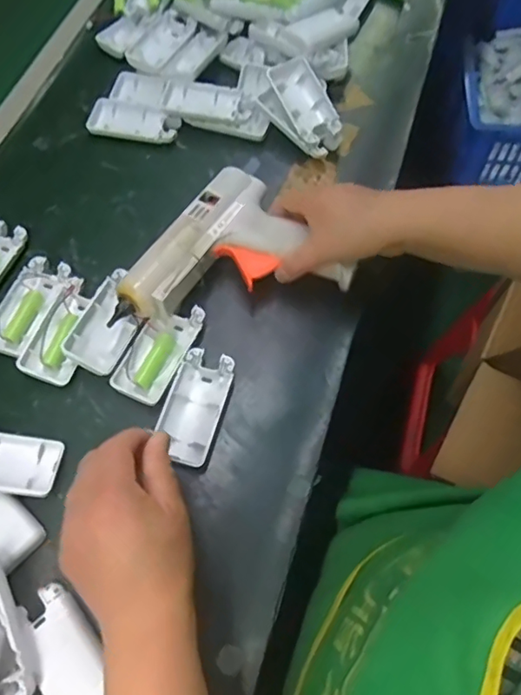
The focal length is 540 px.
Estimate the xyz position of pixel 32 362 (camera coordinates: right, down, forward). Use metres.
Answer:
(-0.191, 0.013, 0.453)

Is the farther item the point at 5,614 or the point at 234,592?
the point at 234,592

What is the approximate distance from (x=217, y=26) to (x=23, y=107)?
0.782ft

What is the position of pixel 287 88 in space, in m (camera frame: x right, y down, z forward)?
(0.029, -0.274, 0.573)

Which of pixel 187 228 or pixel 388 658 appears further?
pixel 187 228

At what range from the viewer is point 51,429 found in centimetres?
43.9

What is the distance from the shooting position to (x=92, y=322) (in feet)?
1.511

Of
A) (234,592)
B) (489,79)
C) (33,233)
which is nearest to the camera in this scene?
(234,592)

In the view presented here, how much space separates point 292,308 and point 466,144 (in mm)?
823

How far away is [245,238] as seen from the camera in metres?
0.481

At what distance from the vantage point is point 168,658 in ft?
0.980

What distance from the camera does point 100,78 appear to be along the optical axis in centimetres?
63.2

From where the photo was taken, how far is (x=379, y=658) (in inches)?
10.48

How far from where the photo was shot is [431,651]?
252 millimetres

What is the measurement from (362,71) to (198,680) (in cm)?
63.9

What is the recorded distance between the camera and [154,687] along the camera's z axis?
0.293 m

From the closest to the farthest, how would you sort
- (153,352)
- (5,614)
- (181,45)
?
(5,614) < (153,352) < (181,45)

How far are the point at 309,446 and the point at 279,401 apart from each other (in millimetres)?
45

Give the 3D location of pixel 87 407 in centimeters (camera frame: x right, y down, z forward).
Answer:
(-14.4, 4.9, 45.0)

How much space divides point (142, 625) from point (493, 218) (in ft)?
1.172

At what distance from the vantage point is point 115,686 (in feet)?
0.984

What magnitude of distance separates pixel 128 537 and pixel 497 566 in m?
0.198

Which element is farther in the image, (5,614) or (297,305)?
(297,305)
